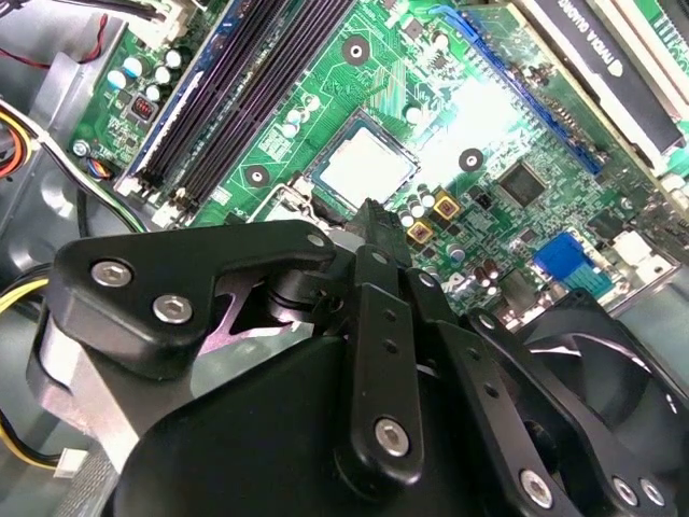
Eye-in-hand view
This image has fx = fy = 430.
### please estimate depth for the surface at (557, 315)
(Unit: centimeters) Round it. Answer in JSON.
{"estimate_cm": 19}

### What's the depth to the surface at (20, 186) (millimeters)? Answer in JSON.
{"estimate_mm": 222}

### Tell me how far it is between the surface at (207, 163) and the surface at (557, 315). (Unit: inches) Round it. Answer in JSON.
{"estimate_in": 7}

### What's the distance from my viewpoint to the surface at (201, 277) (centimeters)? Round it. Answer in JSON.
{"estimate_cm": 8}

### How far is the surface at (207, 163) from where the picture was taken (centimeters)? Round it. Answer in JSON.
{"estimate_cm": 20}

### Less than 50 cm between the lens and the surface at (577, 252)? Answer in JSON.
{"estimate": true}

